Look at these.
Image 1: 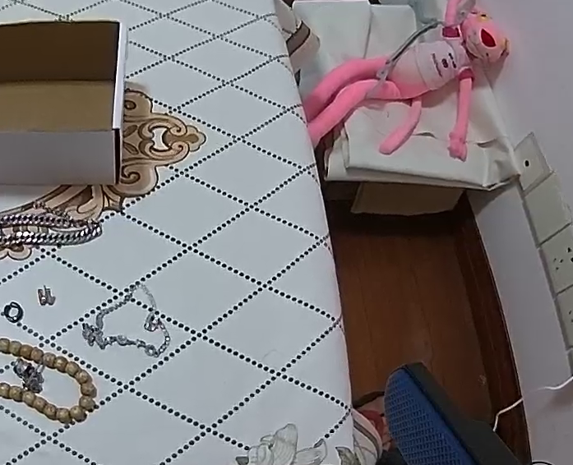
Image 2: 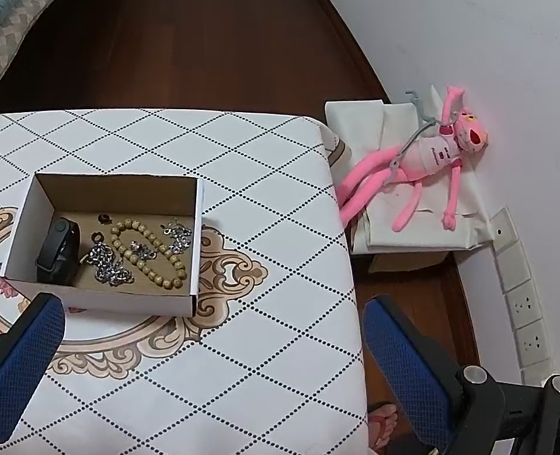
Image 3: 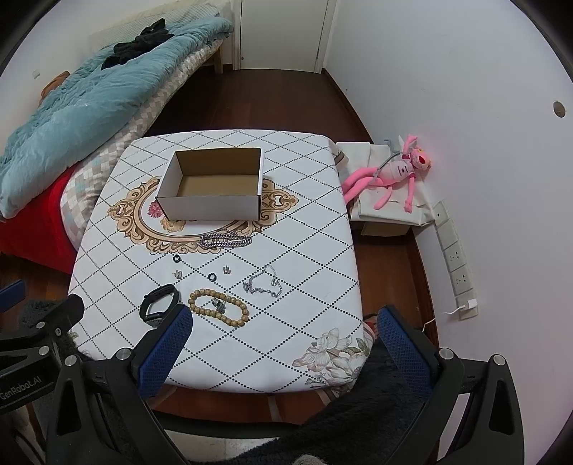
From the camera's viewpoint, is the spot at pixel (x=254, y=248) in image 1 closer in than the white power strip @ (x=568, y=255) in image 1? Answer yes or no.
yes
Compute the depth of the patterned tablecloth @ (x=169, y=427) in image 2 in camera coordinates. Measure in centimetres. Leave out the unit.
28.4
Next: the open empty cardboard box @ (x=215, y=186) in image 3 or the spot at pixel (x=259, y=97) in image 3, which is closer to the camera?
open empty cardboard box @ (x=215, y=186) in image 3
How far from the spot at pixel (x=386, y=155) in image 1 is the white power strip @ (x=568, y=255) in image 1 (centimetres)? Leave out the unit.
34.5
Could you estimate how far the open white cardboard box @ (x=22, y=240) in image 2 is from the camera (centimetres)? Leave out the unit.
27.8
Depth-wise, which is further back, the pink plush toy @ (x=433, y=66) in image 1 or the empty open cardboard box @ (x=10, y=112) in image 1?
pink plush toy
